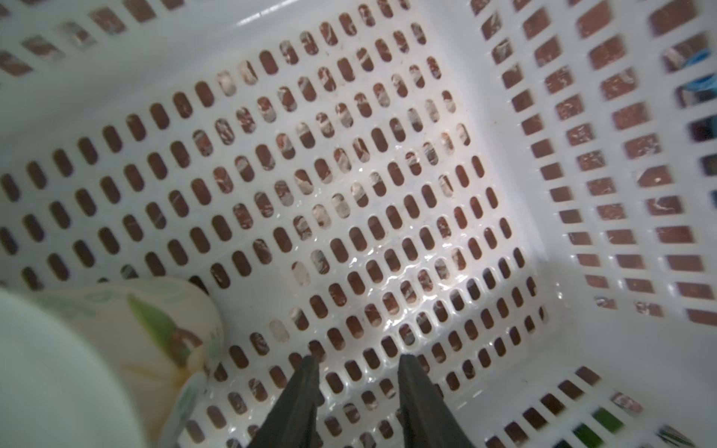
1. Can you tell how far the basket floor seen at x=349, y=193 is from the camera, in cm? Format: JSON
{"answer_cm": 11.2}
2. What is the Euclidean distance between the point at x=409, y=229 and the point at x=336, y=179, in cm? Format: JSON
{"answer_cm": 3.9}
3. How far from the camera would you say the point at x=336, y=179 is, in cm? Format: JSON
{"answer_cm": 11.1}
